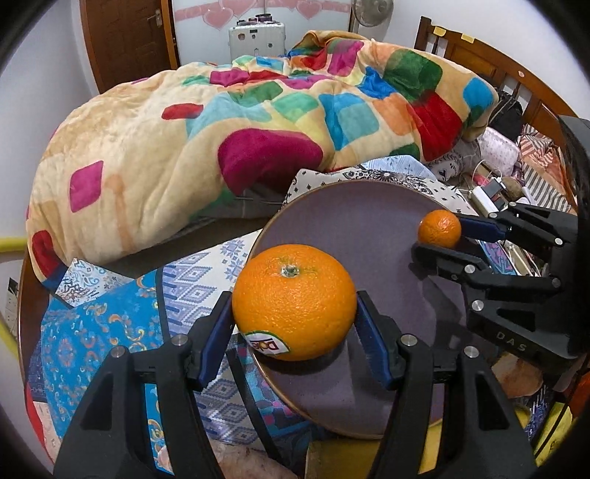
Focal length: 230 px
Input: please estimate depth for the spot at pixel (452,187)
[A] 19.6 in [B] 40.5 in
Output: A
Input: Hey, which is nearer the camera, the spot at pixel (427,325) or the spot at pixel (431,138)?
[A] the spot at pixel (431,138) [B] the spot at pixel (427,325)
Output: B
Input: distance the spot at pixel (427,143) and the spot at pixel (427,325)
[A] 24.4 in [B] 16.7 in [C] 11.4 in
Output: B
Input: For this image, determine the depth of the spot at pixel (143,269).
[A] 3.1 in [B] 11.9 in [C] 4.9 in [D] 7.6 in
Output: B
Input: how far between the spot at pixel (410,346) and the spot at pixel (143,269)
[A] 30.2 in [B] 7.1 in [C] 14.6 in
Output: C
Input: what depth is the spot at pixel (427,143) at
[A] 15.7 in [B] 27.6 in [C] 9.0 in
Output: A
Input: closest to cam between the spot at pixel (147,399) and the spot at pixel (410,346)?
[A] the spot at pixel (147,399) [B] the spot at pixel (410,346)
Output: B
